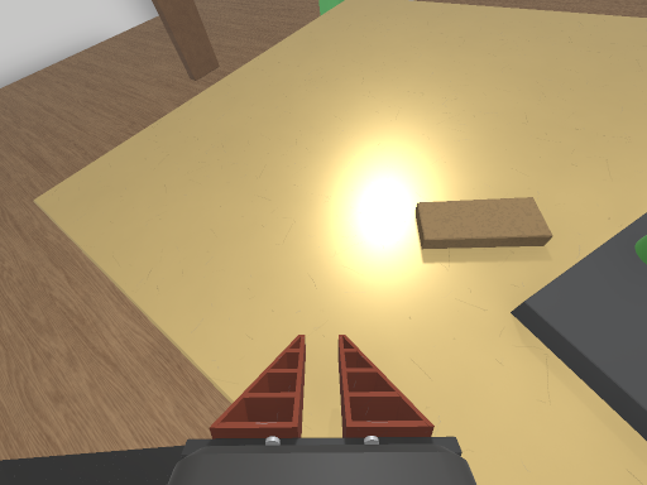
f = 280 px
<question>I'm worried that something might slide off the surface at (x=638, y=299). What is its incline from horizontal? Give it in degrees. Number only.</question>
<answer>0</answer>
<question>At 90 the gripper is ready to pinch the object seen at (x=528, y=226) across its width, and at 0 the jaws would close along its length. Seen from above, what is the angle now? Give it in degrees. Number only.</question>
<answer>3</answer>
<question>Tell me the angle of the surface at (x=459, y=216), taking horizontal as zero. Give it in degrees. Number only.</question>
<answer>0</answer>
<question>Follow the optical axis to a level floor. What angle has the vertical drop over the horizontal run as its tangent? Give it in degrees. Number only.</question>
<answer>55</answer>
